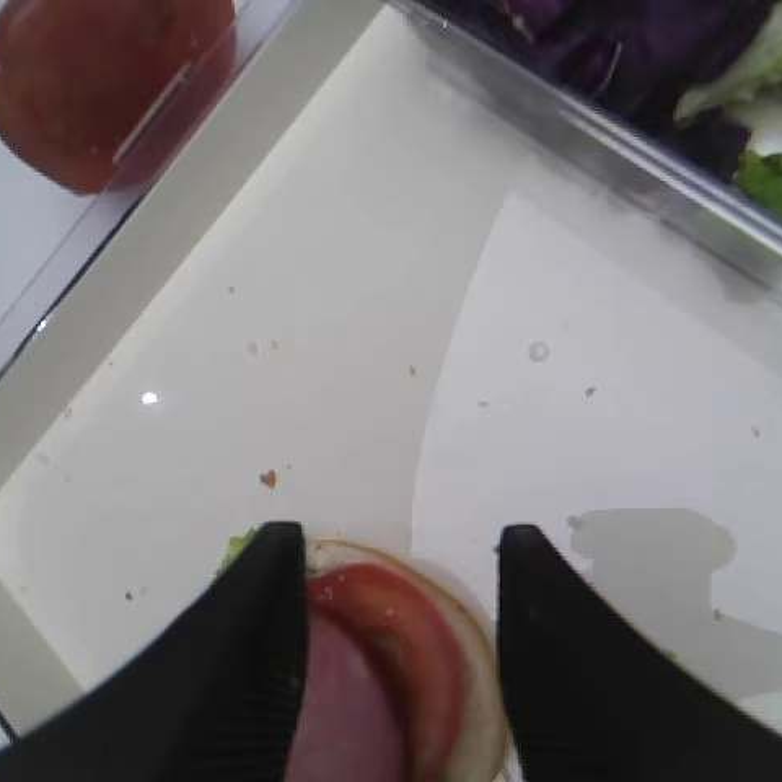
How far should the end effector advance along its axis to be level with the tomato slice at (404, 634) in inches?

2.5 in

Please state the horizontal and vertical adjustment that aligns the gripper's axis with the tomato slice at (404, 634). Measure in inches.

right 0.0 in; down 2.5 in

